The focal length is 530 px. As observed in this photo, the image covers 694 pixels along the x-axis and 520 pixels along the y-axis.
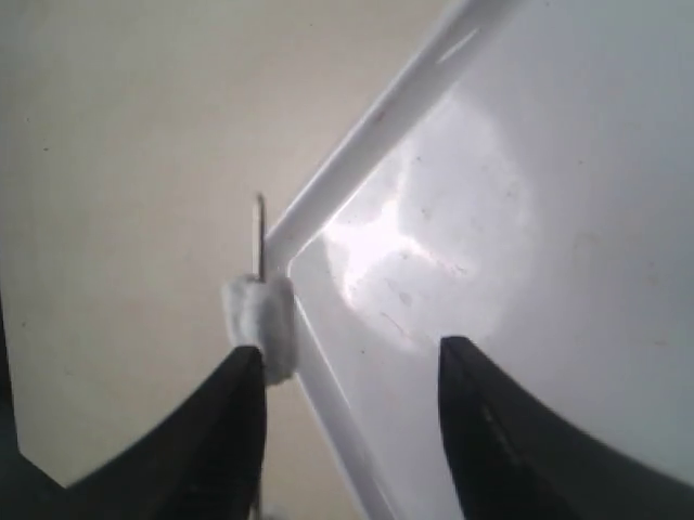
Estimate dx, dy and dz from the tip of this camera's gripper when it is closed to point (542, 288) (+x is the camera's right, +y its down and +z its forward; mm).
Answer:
(69, -16, 72)

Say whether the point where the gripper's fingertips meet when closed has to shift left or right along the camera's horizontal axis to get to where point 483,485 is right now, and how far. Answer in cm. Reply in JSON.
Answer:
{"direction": "right", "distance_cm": 2.1}

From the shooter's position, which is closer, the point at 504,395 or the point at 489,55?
the point at 504,395

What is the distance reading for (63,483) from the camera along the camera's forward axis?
58.6cm

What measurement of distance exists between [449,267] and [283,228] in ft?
0.326

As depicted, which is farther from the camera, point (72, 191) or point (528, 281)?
point (72, 191)

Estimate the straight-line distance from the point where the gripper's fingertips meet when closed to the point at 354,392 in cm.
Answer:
15.0

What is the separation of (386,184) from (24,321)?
1.860 ft

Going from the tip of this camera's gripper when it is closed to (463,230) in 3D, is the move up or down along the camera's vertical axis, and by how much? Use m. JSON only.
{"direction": "up", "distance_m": 0.037}

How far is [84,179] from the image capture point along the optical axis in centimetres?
47.5

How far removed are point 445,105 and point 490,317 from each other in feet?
0.280

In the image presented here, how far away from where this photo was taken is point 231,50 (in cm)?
31.0

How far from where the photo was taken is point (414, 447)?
9.47 inches

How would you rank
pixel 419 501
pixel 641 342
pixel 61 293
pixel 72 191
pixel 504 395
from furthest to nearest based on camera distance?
pixel 61 293 > pixel 72 191 > pixel 419 501 > pixel 641 342 > pixel 504 395

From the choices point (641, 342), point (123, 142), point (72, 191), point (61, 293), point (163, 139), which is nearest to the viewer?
point (641, 342)

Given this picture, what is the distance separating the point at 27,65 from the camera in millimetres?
550

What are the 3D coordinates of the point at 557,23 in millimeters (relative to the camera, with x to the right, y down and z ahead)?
(71, -72, 180)

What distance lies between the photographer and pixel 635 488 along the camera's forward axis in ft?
0.208

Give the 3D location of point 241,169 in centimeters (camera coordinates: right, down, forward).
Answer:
(-6.1, -4.0, 31.3)

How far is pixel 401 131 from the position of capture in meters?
0.228

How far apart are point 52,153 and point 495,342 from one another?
1.575 feet

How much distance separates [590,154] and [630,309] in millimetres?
52

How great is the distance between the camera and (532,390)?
0.650ft

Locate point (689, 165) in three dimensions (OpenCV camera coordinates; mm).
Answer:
(101, -21, 158)

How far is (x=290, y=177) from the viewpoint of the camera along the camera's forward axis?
0.933 feet

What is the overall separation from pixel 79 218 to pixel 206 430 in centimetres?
46.7

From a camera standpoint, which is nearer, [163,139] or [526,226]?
[526,226]
